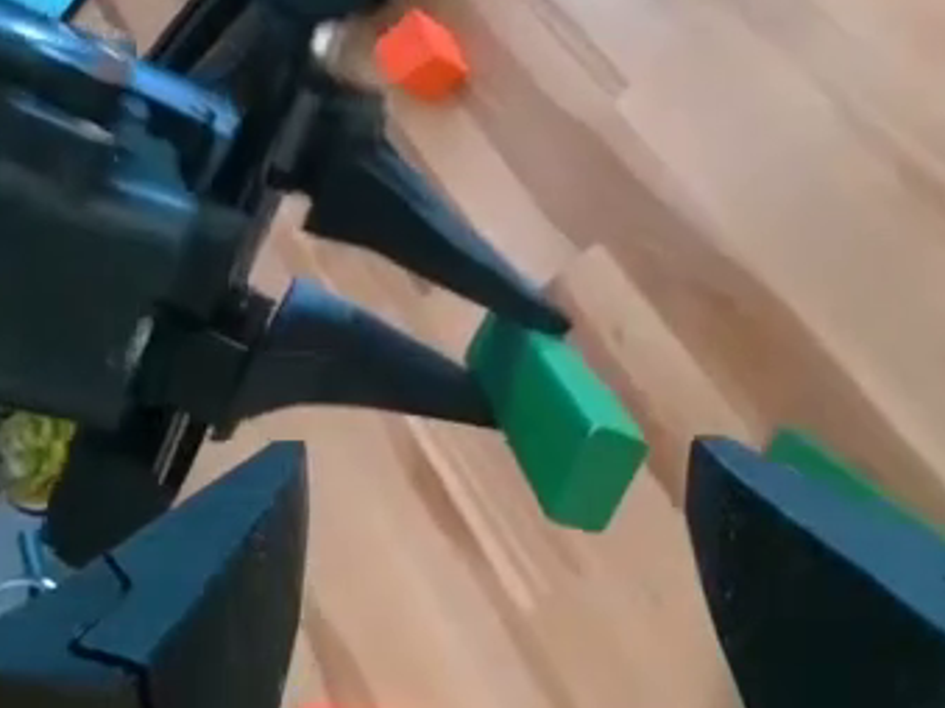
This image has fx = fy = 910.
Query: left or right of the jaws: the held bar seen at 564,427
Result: Going by the photo, right.
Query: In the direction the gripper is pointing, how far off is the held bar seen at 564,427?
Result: 0.063m.
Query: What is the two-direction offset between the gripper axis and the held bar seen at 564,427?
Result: It's 0.017m right and 0.026m down.
